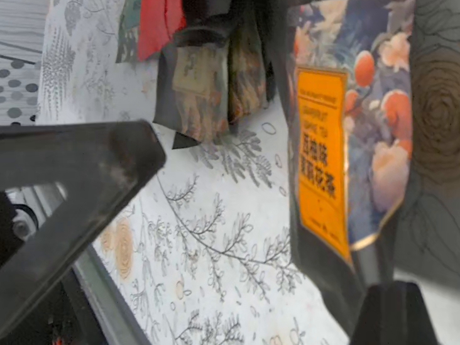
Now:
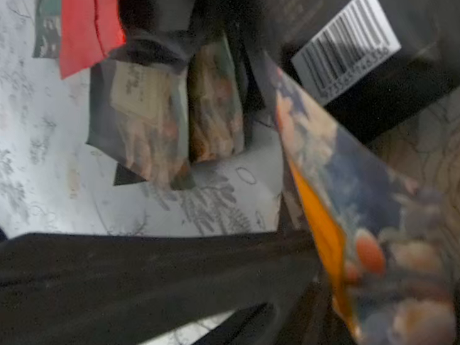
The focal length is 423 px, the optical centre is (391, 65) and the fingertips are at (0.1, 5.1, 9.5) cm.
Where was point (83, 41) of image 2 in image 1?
[155, 30]
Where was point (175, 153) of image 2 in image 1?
[218, 114]
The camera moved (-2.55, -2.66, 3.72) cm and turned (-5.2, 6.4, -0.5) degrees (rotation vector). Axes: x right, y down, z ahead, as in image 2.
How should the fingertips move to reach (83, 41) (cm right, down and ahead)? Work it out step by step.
Same point in image 1: (155, 30)
Lens distortion: small
With the camera's turn undone = (155, 30) rotated by (5.2, -6.4, 0.5) degrees = (86, -16)
Disparity in y = -16 - 41 = -57 px
Pixels from centre = -16 - 65 = -81 px
Depth = (focal length × move down - pixels from centre × move ahead) / disparity = (423 × (-2.66) - (-81) × 3.72) / (-57) = (-1125.18 - (-301.32)) / (-57) = -823.86 / (-57) = 14.5 cm
Right of the camera = (x - centre x) × depth / focal length = (83 - 391) × 14.5 / 423 = -10.6 cm
Down from the camera = (y - centre y) × depth / focal length = (41 - 65) × 14.5 / 423 = -0.8 cm
From the fingertips = (right, down, depth) - fingertips = (-10.6, -0.8, 14.5) - (0.1, 5.1, 9.5) = (-10.7, -5.9, 5.0) cm
Would closing now pinch that exact spot? no
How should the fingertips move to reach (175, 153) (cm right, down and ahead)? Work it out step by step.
Same point in image 1: (218, 114)
Lens distortion: small
With the camera's turn undone = (218, 114) rotated by (5.2, -6.4, 0.5) degrees = (161, 75)
Disparity in y = 75 - 153 = -78 px
Pixels from centre = 75 - 65 = 10 px
Depth = (focal length × move down - pixels from centre × move ahead) / disparity = (423 × (-2.66) - 10 × 3.72) / (-78) = (-1125.18 - 37.2) / (-78) = -1162.38 / (-78) = 14.9 cm
Right of the camera ≈ -7.6 cm
Down from the camera ≈ 2.9 cm
From the fingertips = (right, down, depth) - fingertips = (-7.6, 2.9, 14.9) - (0.1, 5.1, 9.5) = (-7.7, -2.2, 5.4) cm
Would closing now pinch that exact spot? no
